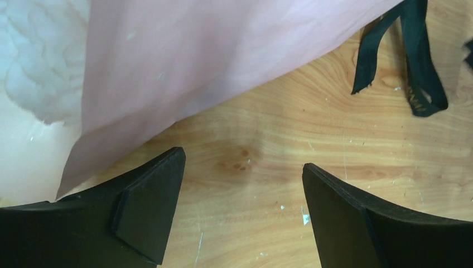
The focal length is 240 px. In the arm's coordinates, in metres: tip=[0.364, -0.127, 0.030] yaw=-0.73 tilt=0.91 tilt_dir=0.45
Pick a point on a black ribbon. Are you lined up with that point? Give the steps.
Black ribbon: at (424, 83)
Going straight down, the gripper lands at: (227, 161)
Gap right in the picture ≈ 0.212 m
Gap up in the picture ≈ 0.070 m
Picture right, in the arm's axes = (cos(yaw), sin(yaw)) = (cos(-0.73), sin(-0.73)) = (0.745, -0.667)
Picture up, in the arm's axes = (-sin(yaw), cos(yaw)) = (0.667, 0.745)
Move = gap right × picture right + gap up × picture up = 0.212 × (0.745, -0.667) + 0.070 × (0.667, 0.745) = (0.205, -0.089) m
Target = tip + move = (0.364, -0.127) + (0.205, -0.089) = (0.569, -0.216) m
Length of the move = √(0.205² + (-0.089)²) = 0.223 m
Lined up (within 0.02 m)? 0.223 ≥ 0.02, so no
